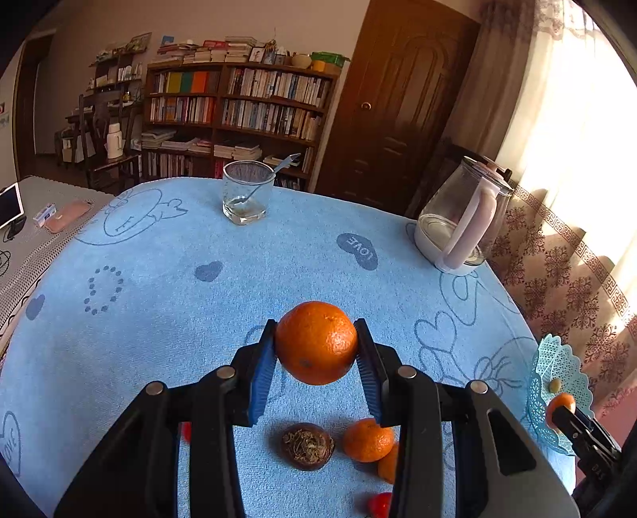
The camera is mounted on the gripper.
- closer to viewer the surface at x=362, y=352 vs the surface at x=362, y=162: The surface at x=362, y=352.
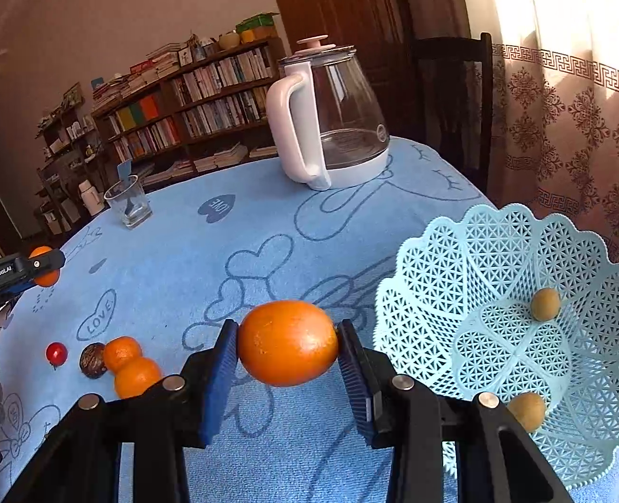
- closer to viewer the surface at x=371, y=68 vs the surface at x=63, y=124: The surface at x=371, y=68.
